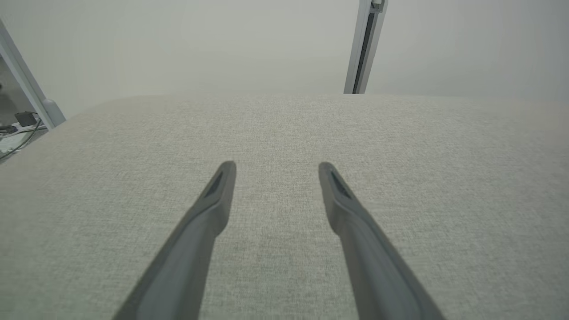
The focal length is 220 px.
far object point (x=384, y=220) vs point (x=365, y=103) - Point (x=365, y=103)
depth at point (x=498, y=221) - 167 millimetres
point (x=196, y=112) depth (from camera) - 331 millimetres
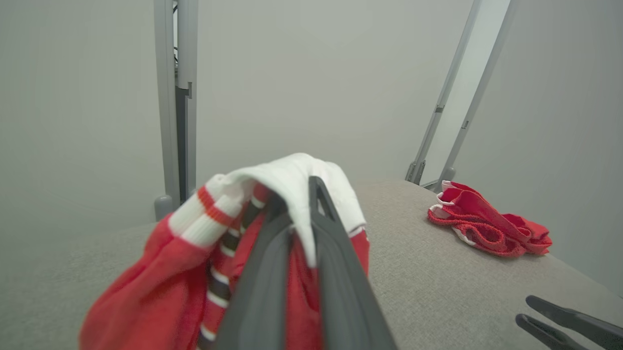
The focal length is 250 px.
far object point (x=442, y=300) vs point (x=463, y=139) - Point (x=463, y=139)
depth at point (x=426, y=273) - 298 millimetres
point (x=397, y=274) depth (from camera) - 288 millimetres
